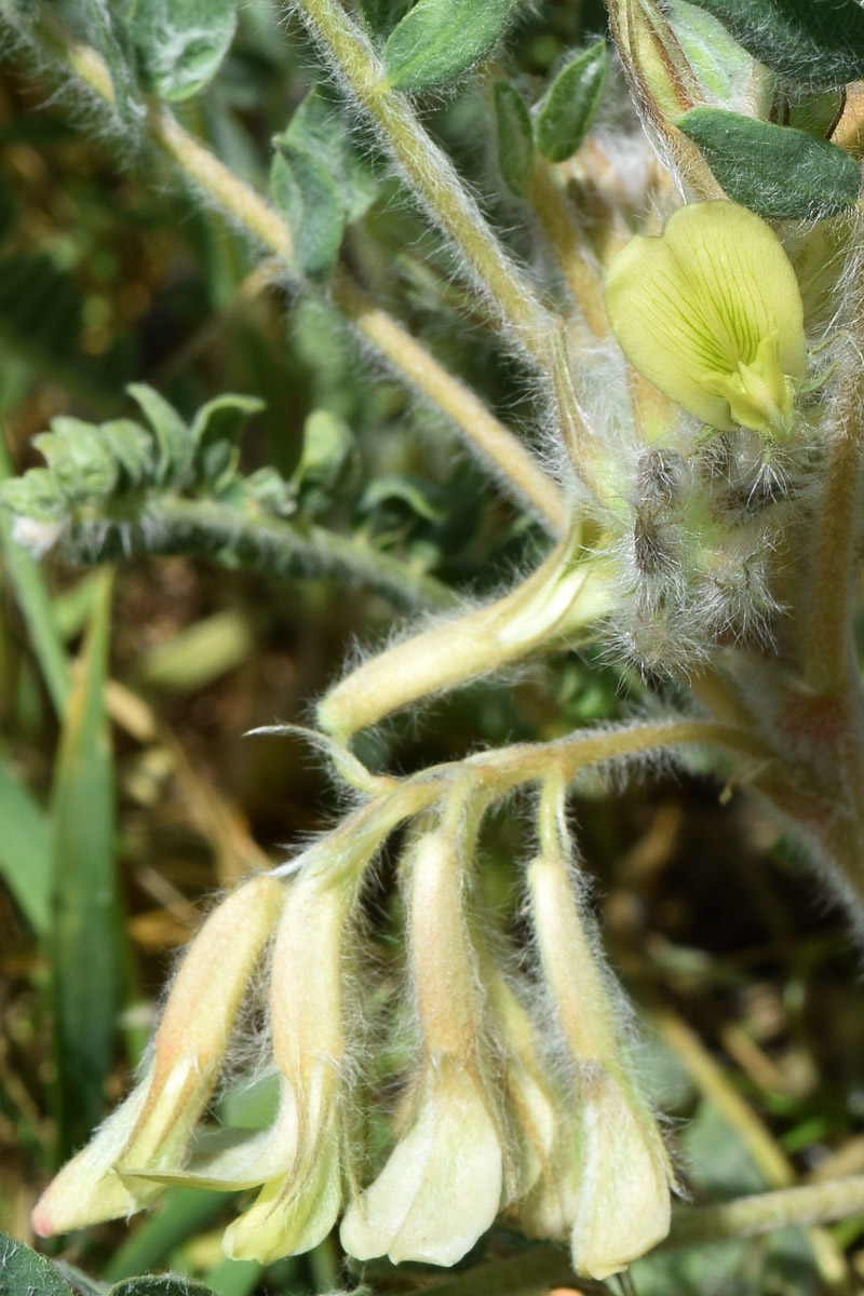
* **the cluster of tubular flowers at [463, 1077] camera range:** 12.6 centimeters.
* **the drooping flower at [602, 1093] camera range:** 12.8 centimeters.
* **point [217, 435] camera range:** 15.9 centimeters.
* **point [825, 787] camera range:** 14.9 centimeters.
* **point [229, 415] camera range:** 15.9 centimeters.
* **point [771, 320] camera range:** 11.5 centimeters.
